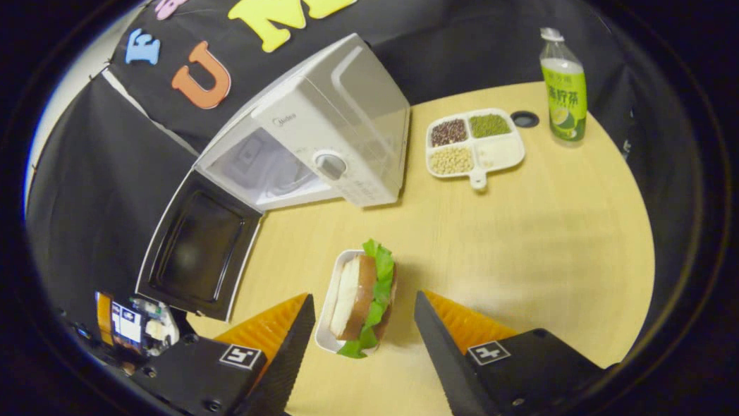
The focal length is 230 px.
Q1. How far is it from the white divided dish at x=476, y=147 over to the surface at x=508, y=192 (m)? No need to be exact.
A1. 0.10 meters

Q2. So how far away from us is the white divided dish at x=476, y=147 in this picture (m)? No need to be exact.
A2. 0.32 meters

Q3. Which sits further from the lens, the surface at x=304, y=99 or the surface at x=199, y=84?
A3. the surface at x=199, y=84

